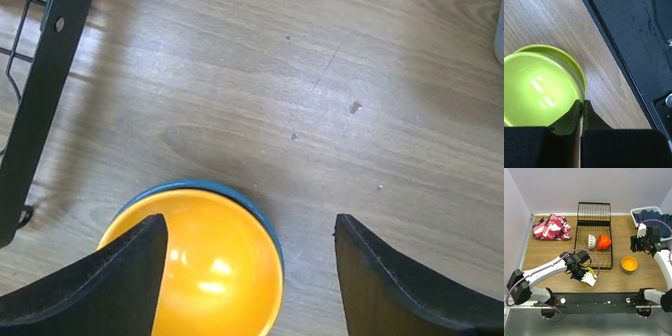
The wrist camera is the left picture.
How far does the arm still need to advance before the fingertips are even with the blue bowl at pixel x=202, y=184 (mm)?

88 mm

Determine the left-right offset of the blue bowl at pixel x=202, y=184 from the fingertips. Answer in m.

left: 0.033 m

